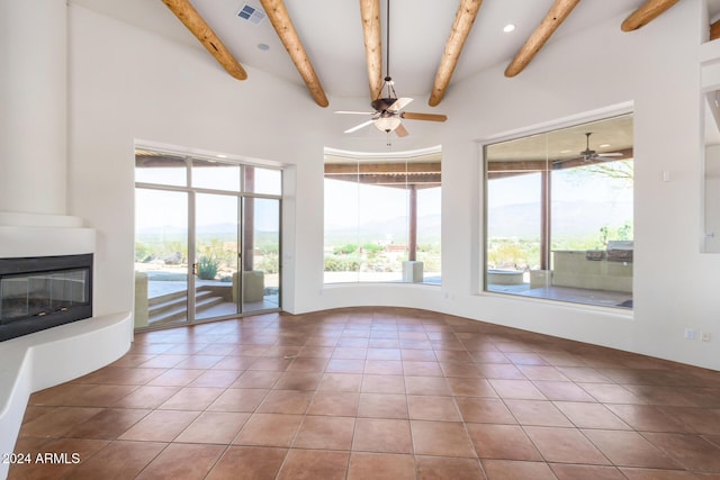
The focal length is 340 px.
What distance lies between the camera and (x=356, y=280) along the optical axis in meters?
7.10

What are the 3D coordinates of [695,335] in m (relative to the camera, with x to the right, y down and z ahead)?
(3.82, 1.09, 3.83)

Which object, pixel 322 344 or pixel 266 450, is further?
pixel 322 344

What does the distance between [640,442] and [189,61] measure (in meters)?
6.63

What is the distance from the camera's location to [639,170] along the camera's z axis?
4.20m

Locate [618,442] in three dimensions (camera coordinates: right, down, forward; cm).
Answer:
(184, 144, 240)

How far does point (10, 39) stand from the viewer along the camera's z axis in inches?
137

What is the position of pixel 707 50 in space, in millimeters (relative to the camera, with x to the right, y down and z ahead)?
(3840, -2104, 3723)

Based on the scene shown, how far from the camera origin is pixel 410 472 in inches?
82.4

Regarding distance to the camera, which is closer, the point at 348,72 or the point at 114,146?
the point at 114,146

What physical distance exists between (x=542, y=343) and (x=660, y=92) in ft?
11.2

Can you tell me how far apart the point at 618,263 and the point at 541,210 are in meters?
1.27

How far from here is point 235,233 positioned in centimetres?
592

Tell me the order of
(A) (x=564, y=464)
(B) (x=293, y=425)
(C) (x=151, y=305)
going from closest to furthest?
(A) (x=564, y=464)
(B) (x=293, y=425)
(C) (x=151, y=305)

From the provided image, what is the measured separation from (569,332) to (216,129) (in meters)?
6.09

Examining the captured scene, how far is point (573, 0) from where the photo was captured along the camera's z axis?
11.9 feet

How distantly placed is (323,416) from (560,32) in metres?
5.68

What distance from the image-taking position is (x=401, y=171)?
7129 millimetres

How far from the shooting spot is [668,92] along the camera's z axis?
396cm

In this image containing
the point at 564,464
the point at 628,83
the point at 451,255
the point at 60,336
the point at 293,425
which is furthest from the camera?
the point at 451,255

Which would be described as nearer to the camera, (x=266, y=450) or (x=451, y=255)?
(x=266, y=450)

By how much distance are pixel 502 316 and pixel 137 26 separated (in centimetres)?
686

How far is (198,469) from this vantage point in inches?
83.0
